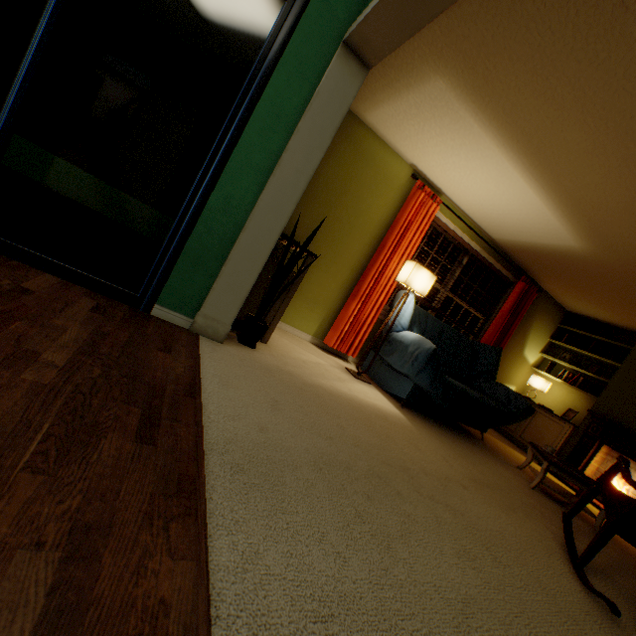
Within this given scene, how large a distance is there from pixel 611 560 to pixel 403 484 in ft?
6.93

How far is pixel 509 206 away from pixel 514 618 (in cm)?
360

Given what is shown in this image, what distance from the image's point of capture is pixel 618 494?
2.11m

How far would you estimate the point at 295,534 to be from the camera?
1.02 meters

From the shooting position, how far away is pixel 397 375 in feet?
12.1

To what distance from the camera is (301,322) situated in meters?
4.00

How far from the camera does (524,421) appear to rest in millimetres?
5344

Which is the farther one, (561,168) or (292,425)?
(561,168)

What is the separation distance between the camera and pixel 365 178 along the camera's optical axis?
3.72 meters

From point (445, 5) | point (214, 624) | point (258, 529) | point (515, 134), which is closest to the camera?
point (214, 624)

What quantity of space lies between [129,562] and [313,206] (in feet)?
11.3

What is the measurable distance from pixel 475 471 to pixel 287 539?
2326mm

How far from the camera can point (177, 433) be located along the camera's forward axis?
1.17 metres

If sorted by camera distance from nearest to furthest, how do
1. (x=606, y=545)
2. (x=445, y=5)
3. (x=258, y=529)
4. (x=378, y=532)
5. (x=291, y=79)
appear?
1. (x=258, y=529)
2. (x=378, y=532)
3. (x=445, y=5)
4. (x=291, y=79)
5. (x=606, y=545)

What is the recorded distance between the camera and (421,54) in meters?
2.27

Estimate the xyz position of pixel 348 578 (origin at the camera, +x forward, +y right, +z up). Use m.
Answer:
(0.97, 0.09, -0.80)

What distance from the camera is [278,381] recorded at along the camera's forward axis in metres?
2.21

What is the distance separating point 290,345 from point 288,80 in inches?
89.2

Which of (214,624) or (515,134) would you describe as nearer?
(214,624)

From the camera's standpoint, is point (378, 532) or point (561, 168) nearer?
point (378, 532)

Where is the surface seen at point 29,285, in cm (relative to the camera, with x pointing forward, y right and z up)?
(160, -145, 16)

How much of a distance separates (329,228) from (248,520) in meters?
3.27

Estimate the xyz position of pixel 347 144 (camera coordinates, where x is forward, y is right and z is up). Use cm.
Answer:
(354, 33, 193)
